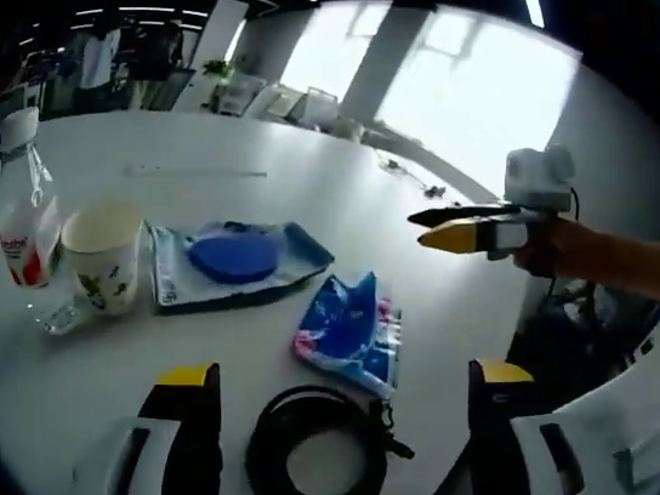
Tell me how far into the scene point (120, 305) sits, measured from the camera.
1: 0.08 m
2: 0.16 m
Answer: 2
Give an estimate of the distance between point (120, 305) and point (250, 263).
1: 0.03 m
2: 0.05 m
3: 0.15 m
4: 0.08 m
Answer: 3
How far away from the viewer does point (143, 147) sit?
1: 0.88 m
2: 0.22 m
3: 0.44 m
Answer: 3
